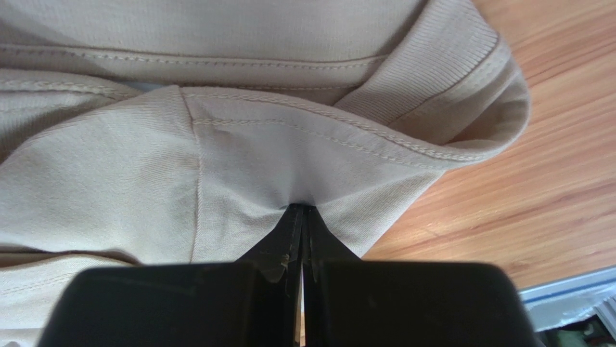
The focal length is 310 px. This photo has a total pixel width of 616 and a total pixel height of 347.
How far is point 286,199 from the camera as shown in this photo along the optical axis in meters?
0.14

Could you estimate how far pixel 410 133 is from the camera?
12.0 cm

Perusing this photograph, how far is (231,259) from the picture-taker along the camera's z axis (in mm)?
171

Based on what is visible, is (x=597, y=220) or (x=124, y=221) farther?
(x=597, y=220)

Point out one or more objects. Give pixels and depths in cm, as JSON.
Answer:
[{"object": "collar", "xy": [448, 86], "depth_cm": 10.3}]

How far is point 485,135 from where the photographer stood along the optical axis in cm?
11.8

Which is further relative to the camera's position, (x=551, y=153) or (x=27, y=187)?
(x=551, y=153)

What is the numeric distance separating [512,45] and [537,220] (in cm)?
17.6

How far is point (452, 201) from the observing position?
0.576ft

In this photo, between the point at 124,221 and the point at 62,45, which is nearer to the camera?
the point at 62,45

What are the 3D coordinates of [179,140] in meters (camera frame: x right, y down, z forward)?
(-0.044, -0.011, 0.109)

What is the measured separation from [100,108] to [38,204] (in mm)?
60

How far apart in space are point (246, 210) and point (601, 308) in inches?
30.69

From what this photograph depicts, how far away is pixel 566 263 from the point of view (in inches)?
12.93

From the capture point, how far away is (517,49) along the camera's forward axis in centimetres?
10.0

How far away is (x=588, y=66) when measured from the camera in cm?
11.1

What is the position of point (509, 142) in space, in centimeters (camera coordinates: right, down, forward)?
(7.5, -1.1, 11.3)

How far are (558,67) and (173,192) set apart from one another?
0.505ft
